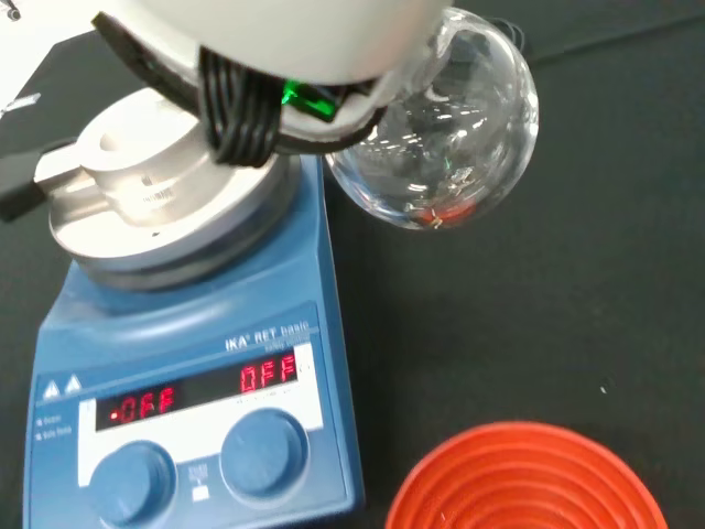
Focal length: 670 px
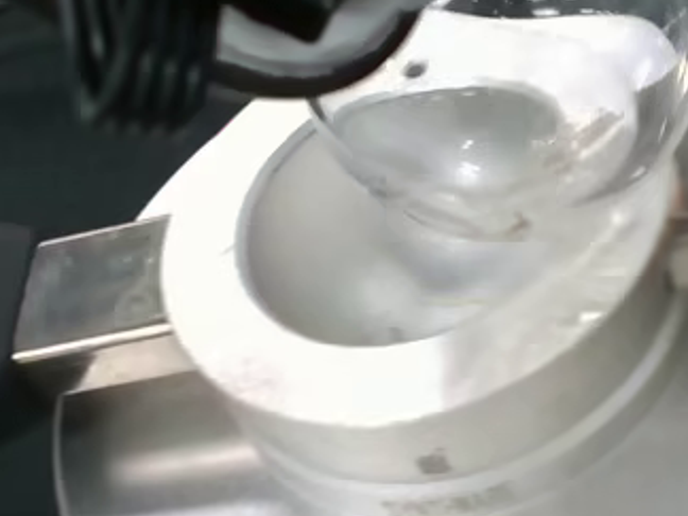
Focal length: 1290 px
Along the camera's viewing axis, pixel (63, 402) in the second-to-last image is 33.4 cm out.
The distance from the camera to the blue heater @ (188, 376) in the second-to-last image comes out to 32.2 cm.
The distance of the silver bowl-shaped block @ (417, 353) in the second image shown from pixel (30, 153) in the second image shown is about 28.4 cm.
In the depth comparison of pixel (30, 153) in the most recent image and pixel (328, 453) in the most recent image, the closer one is pixel (328, 453) in the most recent image.
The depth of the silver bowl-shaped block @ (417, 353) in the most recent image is 17.3 cm.
